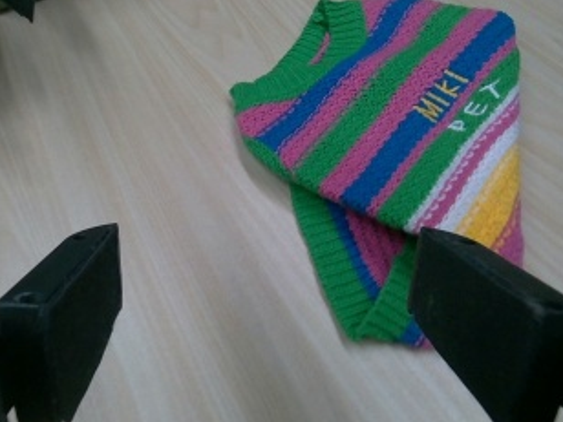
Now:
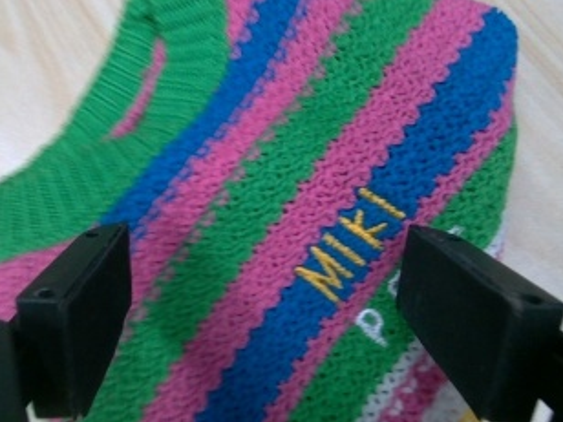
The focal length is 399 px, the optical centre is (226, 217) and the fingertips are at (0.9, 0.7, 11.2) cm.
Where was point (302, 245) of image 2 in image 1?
[416, 96]
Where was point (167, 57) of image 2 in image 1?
[333, 38]
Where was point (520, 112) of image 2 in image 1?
[518, 46]
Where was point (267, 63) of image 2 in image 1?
[388, 36]
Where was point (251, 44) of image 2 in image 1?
[379, 30]
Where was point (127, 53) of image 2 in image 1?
[309, 38]
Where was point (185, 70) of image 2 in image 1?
[344, 41]
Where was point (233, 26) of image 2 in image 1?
[368, 24]
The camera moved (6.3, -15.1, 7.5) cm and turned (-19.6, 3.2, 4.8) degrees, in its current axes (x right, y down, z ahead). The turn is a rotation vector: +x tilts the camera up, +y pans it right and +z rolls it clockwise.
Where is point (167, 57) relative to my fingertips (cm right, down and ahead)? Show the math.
Match in image 1: (333, 38)
Lens distortion: small
Without the rotation = (333, 38) rotated by (19.6, -3.2, -4.8) degrees = (308, -171)
Parallax in y = -171 - 57 = -228 px
Pixels from centre = -171 - 217 = -388 px
Depth = (focal length * move down - pixels from centre * move ahead) / parallax = (399 * (-15.1) - (-388) * 7.5) / (-228) = (-6024.9 - (-2910)) / (-228) = -3114.9 / (-228) = 13.7 cm
Right of the camera = (x - centre x) * depth / focal length = (167 - 226) * 13.7 / 399 = -2.0 cm
Down from the camera = (y - centre y) * depth / focal length = (57 - 217) * 13.7 / 399 = -5.5 cm
From the fingertips = (right, down, depth) - fingertips = (-2.0, -5.5, 13.7) - (0.9, 0.7, 11.2) = (-2.9, -6.2, 2.5) cm
Would the fingertips close on that exact spot? no
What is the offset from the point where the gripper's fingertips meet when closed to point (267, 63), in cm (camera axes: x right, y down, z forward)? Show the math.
Match in image 1: (388, 36)
Lens distortion: small
Without the rotation = (388, 36) rotated by (19.6, -3.2, -4.8) degrees = (376, -178)
Parallax in y = -178 - 63 = -241 px
Pixels from centre = -178 - 217 = -395 px
Depth = (focal length * move down - pixels from centre * move ahead) / parallax = (399 * (-15.1) - (-395) * 7.5) / (-241) = (-6024.9 - (-2962.5)) / (-241) = -3062.4 / (-241) = 12.7 cm
Right of the camera = (x - centre x) * depth / focal length = (267 - 226) * 12.7 / 399 = 1.3 cm
Down from the camera = (y - centre y) * depth / focal length = (63 - 217) * 12.7 / 399 = -4.9 cm
From the fingertips = (right, down, depth) - fingertips = (1.3, -4.9, 12.7) - (0.9, 0.7, 11.2) = (0.4, -5.6, 1.5) cm
Would the fingertips close on that exact spot? no
